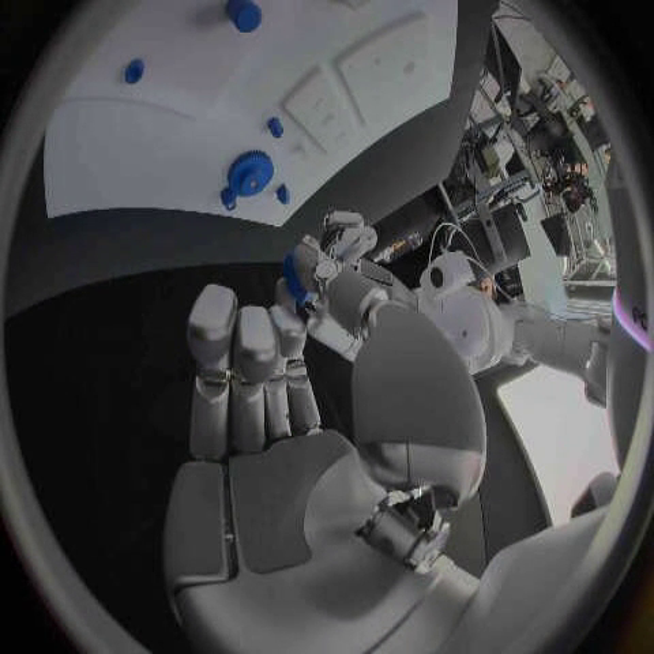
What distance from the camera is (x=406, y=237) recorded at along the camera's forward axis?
1.306 m

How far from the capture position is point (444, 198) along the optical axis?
3.002 feet

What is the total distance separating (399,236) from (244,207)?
1.314 meters

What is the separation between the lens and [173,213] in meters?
0.179

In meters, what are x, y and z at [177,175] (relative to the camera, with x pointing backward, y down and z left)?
(-0.136, -0.132, 0.156)

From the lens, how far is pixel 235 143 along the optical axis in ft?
0.489

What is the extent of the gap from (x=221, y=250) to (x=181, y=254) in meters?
0.084

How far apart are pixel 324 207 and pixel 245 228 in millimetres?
187

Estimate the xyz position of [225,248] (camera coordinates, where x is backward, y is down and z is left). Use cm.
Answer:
(-33.4, -12.8, 19.7)

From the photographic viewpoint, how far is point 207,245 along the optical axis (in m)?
0.290

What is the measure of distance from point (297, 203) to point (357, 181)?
14.1 centimetres

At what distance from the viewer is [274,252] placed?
1.572 feet

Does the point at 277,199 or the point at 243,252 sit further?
the point at 243,252

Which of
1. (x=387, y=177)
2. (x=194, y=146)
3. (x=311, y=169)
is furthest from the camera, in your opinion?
(x=387, y=177)

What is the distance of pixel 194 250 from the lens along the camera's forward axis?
0.900ft

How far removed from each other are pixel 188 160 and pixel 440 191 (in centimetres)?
132.1

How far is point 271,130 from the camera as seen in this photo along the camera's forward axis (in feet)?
0.485

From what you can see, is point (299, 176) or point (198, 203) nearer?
point (198, 203)

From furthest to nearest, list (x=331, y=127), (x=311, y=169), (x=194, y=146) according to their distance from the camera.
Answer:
(x=311, y=169) > (x=331, y=127) > (x=194, y=146)

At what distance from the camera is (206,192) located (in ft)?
0.605

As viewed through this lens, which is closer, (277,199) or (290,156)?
(290,156)

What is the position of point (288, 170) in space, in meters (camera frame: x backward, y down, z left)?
(-0.231, -0.183, 0.049)

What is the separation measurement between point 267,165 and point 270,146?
0.065ft
